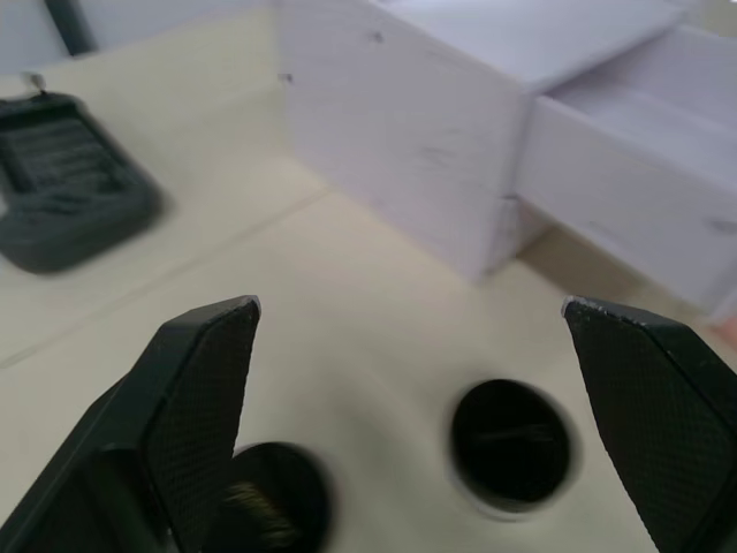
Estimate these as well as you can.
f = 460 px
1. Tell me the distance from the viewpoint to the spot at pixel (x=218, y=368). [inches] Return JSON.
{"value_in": 3}
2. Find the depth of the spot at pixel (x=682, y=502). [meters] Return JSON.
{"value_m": 0.06}
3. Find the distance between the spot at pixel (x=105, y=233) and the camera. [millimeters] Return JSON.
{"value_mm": 279}
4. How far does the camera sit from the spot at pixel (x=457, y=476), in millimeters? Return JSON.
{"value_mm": 170}
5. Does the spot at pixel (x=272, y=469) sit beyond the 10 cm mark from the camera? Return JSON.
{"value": true}
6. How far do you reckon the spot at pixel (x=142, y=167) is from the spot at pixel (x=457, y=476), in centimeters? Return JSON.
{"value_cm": 32}
